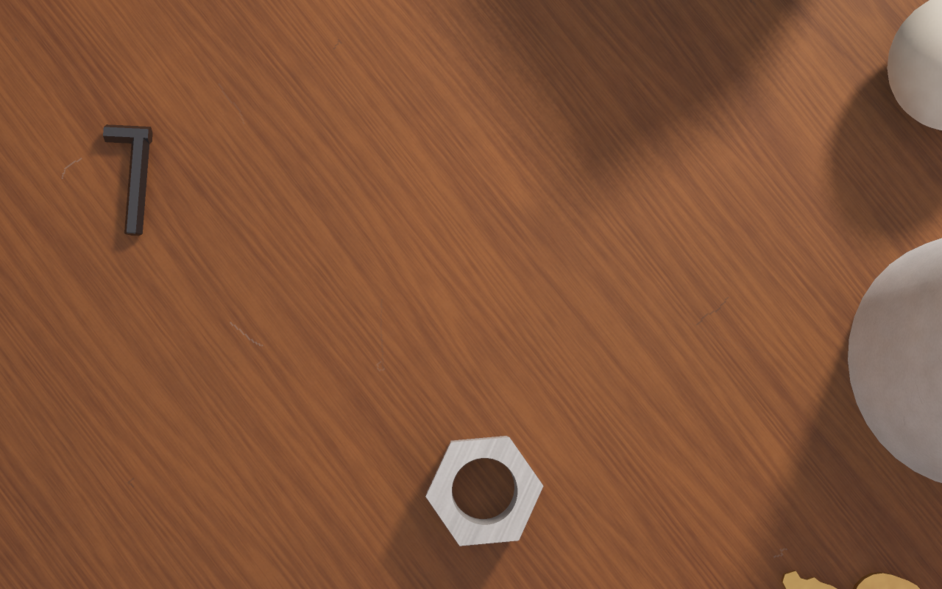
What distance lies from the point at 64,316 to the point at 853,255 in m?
0.265

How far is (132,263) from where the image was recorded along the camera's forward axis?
35.6cm

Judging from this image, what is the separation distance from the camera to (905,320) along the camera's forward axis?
316mm

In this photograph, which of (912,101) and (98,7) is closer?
(912,101)

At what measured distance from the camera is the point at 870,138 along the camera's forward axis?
366 mm

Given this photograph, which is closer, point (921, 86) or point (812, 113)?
point (921, 86)

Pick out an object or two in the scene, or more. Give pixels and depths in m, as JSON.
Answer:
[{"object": "hex key", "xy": [136, 171], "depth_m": 0.354}]

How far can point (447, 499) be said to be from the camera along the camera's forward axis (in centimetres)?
33.3

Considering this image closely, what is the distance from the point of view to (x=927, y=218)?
363mm

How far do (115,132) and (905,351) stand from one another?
25.9 centimetres

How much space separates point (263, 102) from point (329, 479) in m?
0.129

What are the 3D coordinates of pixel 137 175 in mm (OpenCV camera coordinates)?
(-111, -39, 354)

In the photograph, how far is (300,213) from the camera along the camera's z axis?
14.13 inches

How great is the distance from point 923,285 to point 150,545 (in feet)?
0.832

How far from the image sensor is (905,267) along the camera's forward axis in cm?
33.9

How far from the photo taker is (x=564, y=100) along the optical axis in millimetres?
365

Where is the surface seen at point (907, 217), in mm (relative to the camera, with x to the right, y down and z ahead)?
(149, -26, 363)
